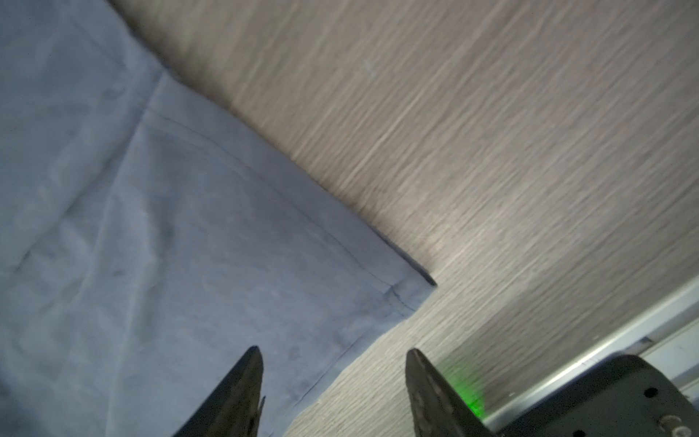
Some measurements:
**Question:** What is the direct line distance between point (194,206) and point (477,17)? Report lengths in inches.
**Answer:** Roughly 6.5 in.

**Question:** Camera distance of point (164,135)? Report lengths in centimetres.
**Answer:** Roughly 13.1 cm.

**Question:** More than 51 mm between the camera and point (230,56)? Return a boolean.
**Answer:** True

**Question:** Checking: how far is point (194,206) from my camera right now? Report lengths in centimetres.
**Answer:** That's 14.0 cm.

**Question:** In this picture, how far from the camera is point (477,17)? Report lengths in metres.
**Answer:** About 0.105 m.

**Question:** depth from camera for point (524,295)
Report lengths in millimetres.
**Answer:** Estimated at 131 mm.

